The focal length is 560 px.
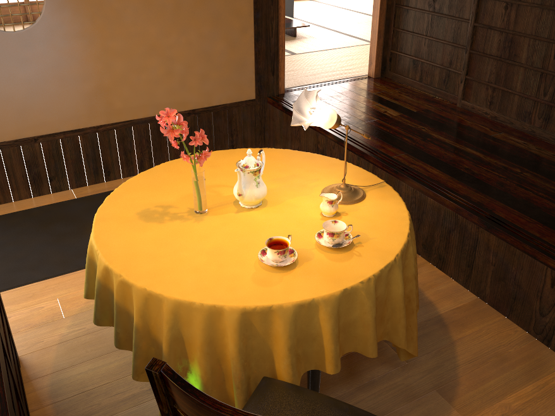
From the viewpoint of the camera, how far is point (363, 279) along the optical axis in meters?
1.92

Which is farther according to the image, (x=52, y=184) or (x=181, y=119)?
(x=52, y=184)

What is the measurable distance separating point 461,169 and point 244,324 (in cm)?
200

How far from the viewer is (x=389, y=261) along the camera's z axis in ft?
6.63

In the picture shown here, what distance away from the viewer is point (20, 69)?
355 cm

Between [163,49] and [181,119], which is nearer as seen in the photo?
[181,119]

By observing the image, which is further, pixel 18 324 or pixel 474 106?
pixel 474 106

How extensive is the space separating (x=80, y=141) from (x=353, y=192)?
2307mm

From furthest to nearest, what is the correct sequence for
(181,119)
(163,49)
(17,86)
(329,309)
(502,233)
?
(163,49) → (17,86) → (502,233) → (181,119) → (329,309)

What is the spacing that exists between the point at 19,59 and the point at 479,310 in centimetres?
310

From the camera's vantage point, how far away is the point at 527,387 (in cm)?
241

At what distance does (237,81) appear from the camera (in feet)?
14.2

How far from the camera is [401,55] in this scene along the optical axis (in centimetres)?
478

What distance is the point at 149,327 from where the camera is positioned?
1956mm

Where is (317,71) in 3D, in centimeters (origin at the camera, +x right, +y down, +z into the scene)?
(37, -128, 521)

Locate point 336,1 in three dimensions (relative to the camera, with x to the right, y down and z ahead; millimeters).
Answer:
(937, -3277, 8809)

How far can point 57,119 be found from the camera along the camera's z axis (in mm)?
3798

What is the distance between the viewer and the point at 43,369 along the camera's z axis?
2508 millimetres

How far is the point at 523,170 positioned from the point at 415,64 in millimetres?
1728

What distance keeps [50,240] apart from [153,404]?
1535 mm

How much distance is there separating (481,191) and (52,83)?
2772mm

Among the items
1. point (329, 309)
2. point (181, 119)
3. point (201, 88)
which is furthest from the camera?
point (201, 88)

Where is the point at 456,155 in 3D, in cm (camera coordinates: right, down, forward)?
(112, -33, 348)
